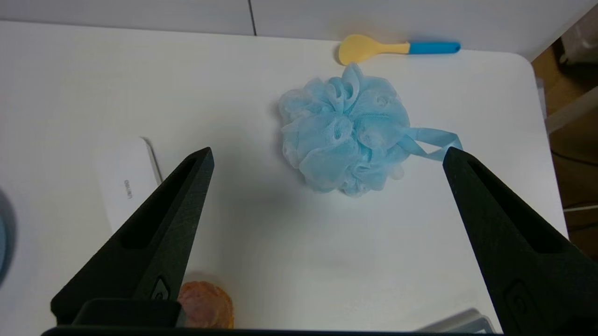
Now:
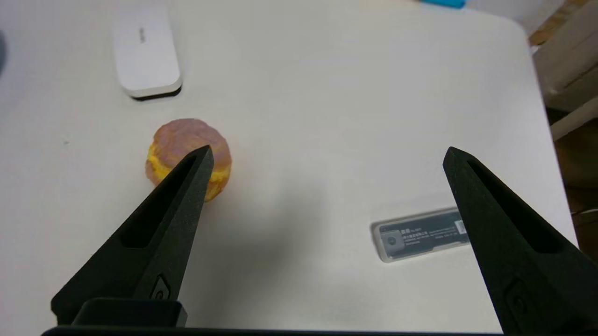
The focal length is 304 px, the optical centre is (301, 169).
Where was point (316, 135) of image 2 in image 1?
[310, 255]
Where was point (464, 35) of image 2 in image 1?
[459, 86]
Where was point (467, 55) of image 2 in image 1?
[463, 113]
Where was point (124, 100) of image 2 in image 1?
hidden
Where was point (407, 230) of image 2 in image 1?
out of view
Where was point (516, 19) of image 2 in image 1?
[518, 49]
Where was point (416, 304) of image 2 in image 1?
out of view
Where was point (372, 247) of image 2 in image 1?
out of view
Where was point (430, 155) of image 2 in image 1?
[427, 254]
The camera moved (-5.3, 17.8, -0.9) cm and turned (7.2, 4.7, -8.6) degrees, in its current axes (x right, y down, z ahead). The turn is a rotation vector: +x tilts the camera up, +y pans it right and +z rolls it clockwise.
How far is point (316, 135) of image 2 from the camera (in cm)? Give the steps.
Match in image 1: (310, 255)
Lens distortion: small
With the camera's turn undone = (310, 255) rotated by (-7.2, -4.7, 8.6) degrees = (268, 297)
Shift in y = 297 - 135 = 162 px
Pixels from centre = 297 - 169 = 128 px
Depth = (focal length × move down - pixels from centre × move ahead) / shift = (304 × 17.8 - 128 × (-0.9)) / 162 = (5411.2 - (-115.2)) / 162 = 5526.4 / 162 = 34.1 cm
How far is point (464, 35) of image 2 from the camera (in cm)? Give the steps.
Match in image 1: (459, 86)
Lens distortion: small
With the camera's turn undone = (459, 86) rotated by (-7.2, -4.7, 8.6) degrees = (433, 149)
Shift in y = 149 - 35 = 114 px
Pixels from centre = 149 - 169 = -20 px
Depth = (focal length × move down - pixels from centre × move ahead) / shift = (304 × 17.8 - (-20) × (-0.9)) / 114 = (5411.2 - 18) / 114 = 5393.2 / 114 = 47.3 cm
